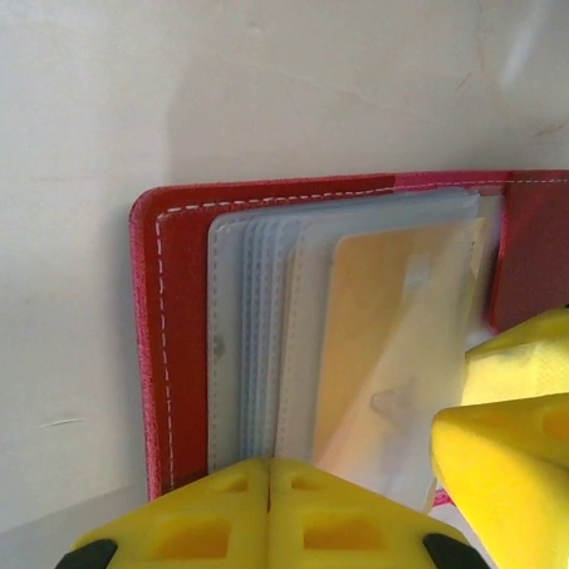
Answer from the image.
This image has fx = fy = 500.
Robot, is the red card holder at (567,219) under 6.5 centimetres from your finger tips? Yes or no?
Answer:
No.
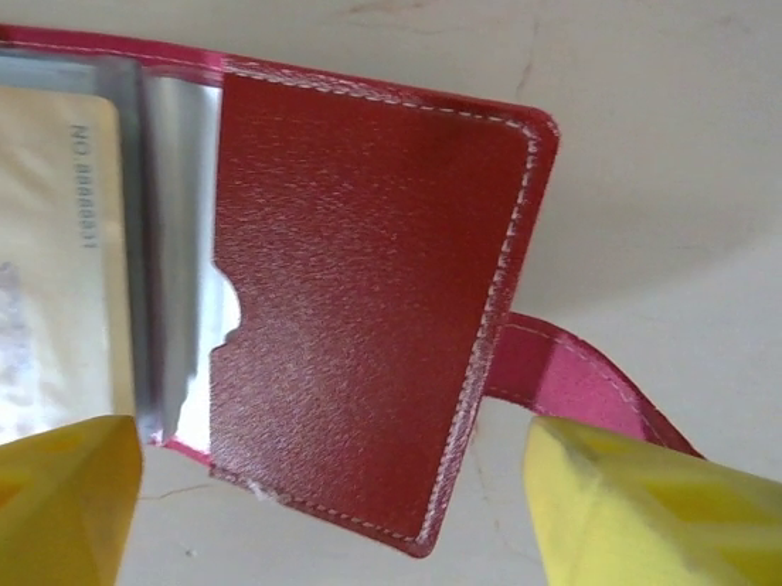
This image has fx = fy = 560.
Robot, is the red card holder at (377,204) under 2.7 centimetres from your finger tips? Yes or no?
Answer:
No.
